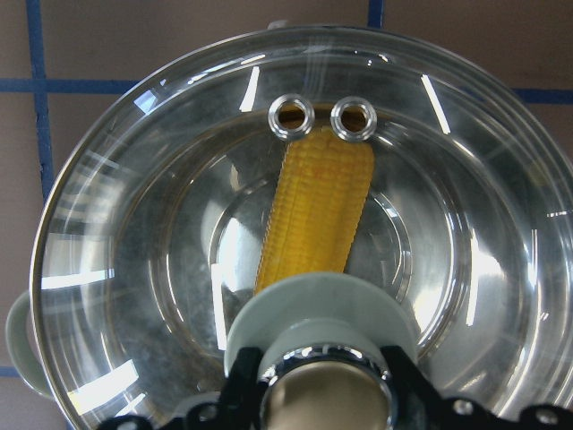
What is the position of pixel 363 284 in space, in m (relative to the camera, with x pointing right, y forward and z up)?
(0.025, 0.146, -0.025)

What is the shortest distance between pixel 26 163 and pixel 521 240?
33.5 cm

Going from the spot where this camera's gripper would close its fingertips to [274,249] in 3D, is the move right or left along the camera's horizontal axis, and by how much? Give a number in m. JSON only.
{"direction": "left", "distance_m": 0.021}

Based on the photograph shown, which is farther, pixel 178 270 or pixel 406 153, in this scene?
pixel 178 270

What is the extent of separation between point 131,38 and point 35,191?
13.8cm

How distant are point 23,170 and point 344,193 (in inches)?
9.96

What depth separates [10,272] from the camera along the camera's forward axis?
33.3 cm

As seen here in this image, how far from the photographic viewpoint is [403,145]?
0.22 m

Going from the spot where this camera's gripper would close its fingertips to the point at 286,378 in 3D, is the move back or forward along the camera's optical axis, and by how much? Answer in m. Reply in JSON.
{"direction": "back", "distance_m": 0.038}

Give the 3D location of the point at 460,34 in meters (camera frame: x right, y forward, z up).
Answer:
(0.116, 0.283, 0.122)

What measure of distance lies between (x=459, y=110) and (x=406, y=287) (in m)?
0.14

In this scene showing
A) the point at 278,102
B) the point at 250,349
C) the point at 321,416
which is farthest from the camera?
the point at 278,102

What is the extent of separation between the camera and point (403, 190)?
25.7 cm

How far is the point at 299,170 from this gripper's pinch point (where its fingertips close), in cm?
10.0

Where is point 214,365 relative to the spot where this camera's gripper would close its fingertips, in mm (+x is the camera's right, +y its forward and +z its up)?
(-60, 102, -37)

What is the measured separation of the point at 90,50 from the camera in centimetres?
29.4

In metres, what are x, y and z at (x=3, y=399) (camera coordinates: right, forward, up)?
(-0.253, 0.359, -0.164)

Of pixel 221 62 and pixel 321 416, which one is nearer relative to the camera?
pixel 321 416

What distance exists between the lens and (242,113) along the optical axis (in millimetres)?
181

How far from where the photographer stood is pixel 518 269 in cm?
19.9

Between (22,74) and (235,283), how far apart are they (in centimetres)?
21.7

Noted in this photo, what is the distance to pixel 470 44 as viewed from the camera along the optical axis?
0.28m

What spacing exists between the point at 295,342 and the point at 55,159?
26.8 cm

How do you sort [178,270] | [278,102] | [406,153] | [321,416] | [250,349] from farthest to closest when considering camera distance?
[178,270] > [406,153] > [278,102] > [250,349] > [321,416]

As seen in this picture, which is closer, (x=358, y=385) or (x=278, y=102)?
(x=358, y=385)

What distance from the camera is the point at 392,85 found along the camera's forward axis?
6.81 inches

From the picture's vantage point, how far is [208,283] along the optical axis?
26.5cm
